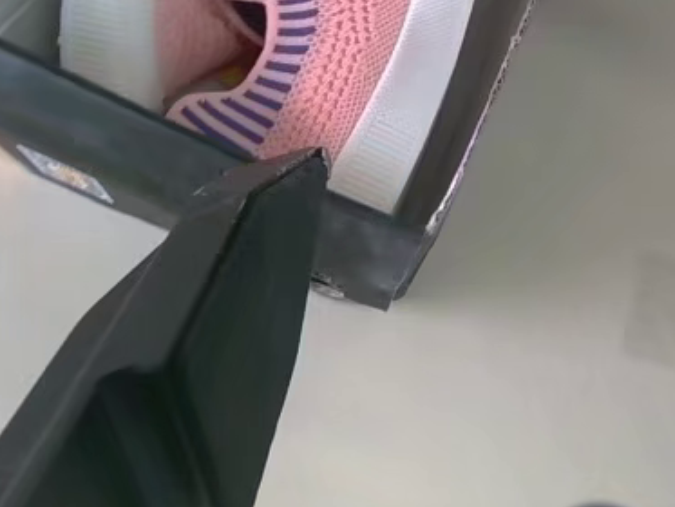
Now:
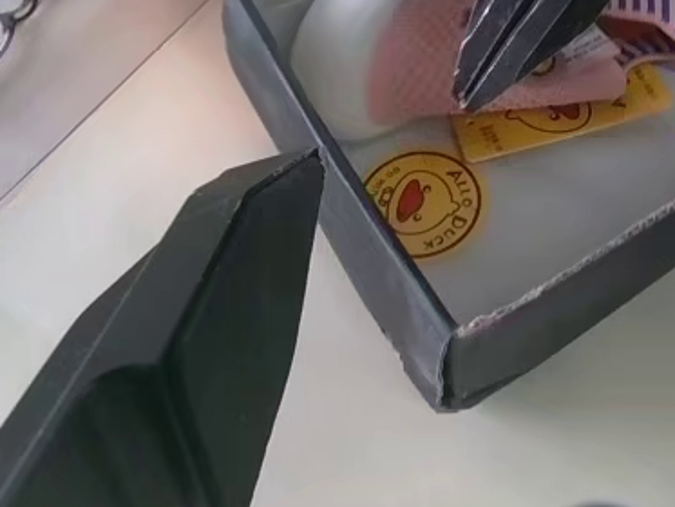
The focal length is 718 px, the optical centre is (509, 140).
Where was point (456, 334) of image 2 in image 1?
moved
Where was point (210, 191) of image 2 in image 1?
on the gripper
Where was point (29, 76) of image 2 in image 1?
out of view
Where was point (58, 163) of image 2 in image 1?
out of view
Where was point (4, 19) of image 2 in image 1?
out of view
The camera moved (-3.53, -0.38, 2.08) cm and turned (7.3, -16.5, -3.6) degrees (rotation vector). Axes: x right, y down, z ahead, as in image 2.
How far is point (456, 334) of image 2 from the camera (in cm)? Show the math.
In image 1: it moved, so can't triangulate
Depth by eye ≈ 13.8 cm
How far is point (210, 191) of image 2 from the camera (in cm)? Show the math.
In image 1: it moves with the camera, so can't triangulate
Depth by eye ≈ 7.9 cm
